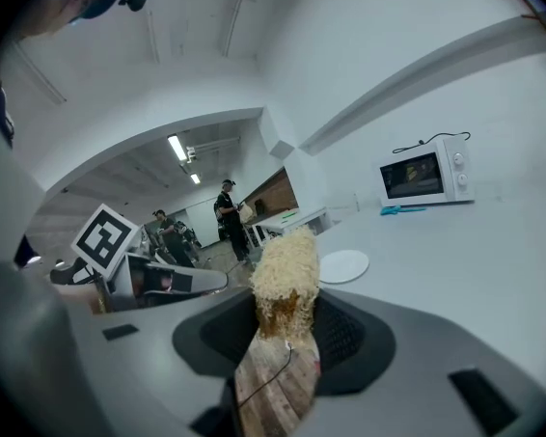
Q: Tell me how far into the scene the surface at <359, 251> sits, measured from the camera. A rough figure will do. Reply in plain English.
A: The surface at <359, 251> sits about 16 in away.
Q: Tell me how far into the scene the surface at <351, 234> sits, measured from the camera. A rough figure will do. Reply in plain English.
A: The surface at <351, 234> sits about 21 in away.
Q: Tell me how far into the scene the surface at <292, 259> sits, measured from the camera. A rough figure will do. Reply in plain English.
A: The surface at <292, 259> sits about 4 in away.
